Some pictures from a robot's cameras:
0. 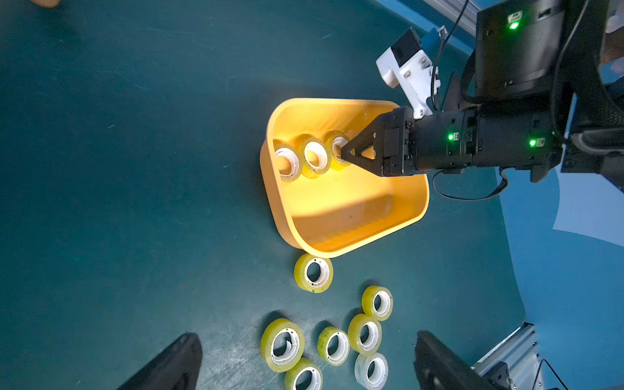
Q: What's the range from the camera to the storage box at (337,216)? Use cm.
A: 31 centimetres, roughly.
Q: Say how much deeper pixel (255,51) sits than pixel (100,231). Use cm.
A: It's 9 centimetres farther away.
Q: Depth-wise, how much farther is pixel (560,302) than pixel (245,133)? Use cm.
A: 28 centimetres.
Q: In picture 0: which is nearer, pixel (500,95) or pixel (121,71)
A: Pixel (500,95).
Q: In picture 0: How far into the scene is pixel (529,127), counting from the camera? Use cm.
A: Somewhere near 17 centimetres.
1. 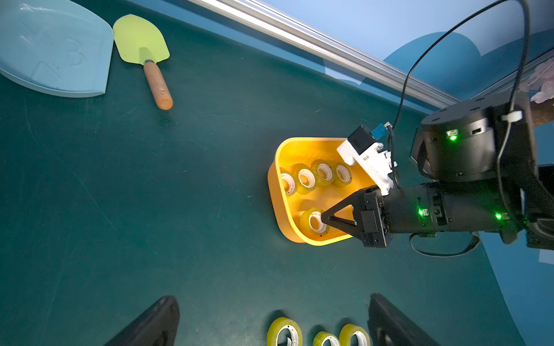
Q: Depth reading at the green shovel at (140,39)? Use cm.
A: 31 centimetres or so.
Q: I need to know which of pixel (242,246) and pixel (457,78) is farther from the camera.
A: Pixel (457,78) lies farther out.
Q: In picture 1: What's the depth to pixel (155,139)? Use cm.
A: Maybe 28 centimetres.
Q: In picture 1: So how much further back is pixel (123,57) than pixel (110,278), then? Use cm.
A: About 8 centimetres.
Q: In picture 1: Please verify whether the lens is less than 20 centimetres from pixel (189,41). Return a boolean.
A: False
